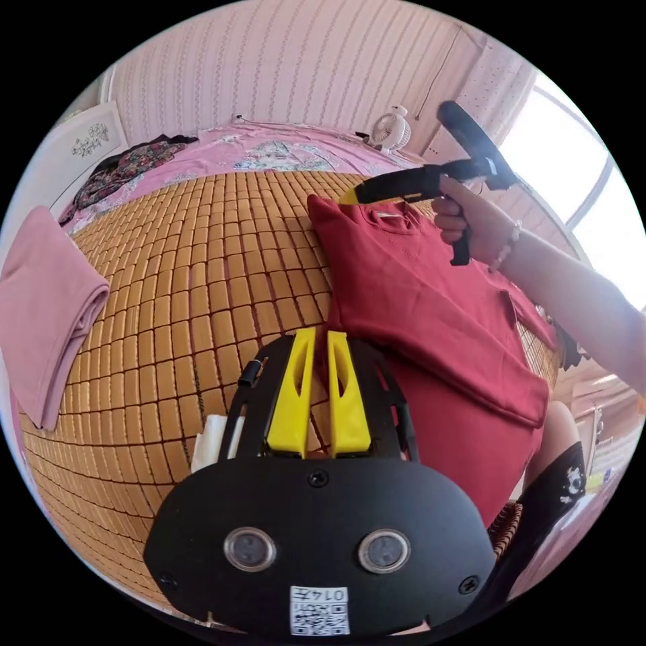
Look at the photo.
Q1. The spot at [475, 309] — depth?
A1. 28.7 centimetres

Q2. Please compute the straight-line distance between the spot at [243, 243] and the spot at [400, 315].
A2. 23.0 centimetres

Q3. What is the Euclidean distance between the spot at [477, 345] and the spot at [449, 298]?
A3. 9.2 centimetres

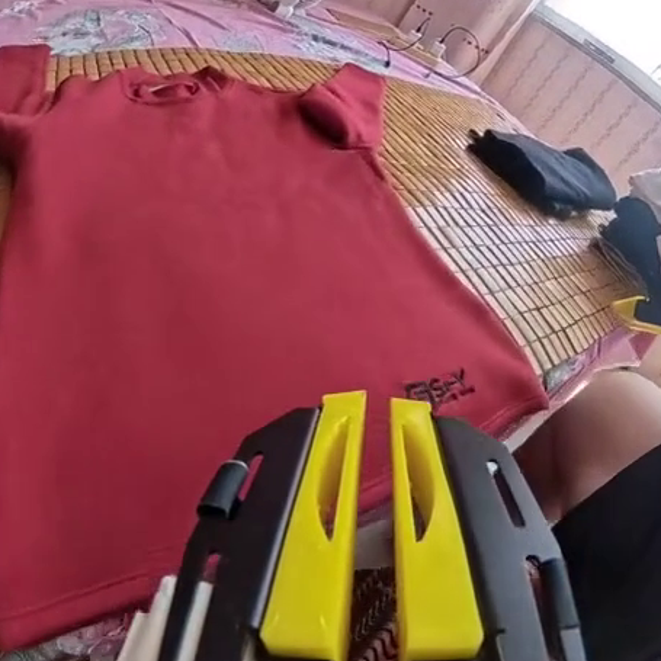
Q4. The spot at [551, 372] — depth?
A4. 45.9 centimetres

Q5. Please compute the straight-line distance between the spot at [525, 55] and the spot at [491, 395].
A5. 194.4 centimetres

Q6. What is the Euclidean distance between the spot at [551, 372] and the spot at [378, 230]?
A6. 27.5 centimetres

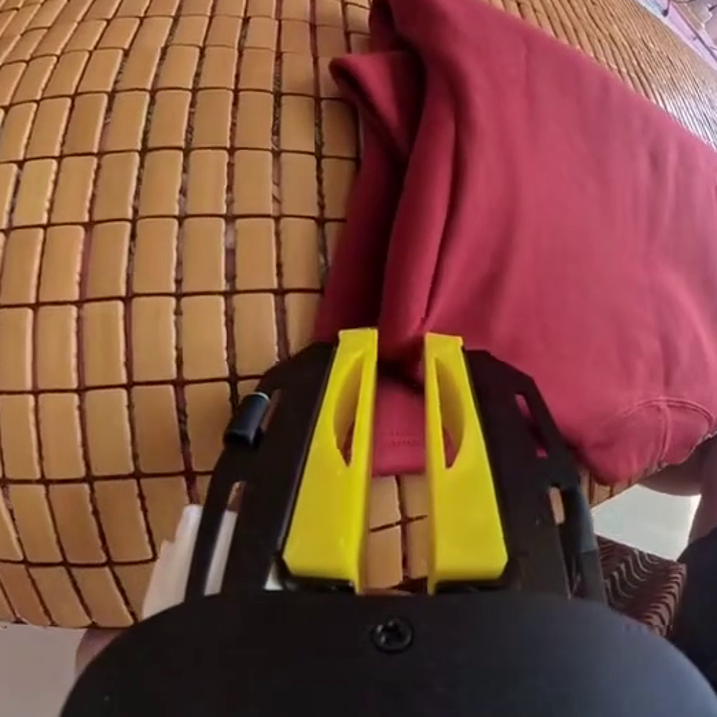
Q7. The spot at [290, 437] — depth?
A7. 8.6 centimetres

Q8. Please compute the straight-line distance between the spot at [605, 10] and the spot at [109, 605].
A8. 87.3 centimetres

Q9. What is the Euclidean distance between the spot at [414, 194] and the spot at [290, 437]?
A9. 13.5 centimetres

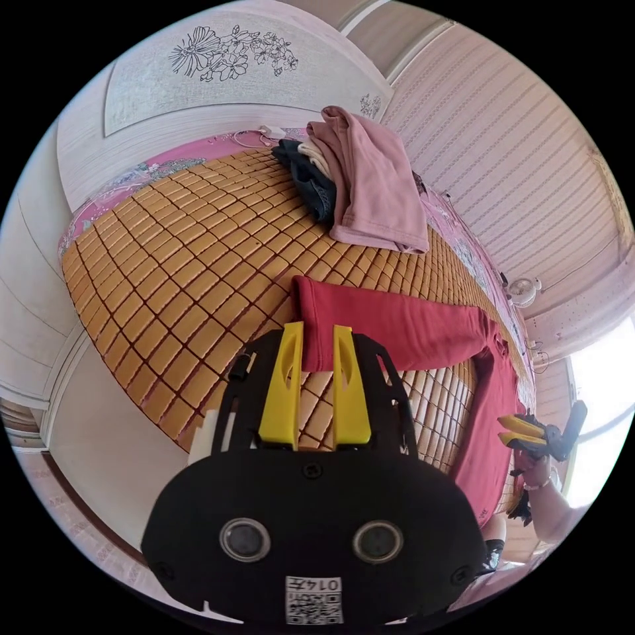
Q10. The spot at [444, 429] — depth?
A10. 24.7 centimetres

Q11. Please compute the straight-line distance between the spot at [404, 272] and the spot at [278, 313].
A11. 28.1 centimetres

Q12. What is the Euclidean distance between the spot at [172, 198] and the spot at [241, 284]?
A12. 20.9 centimetres

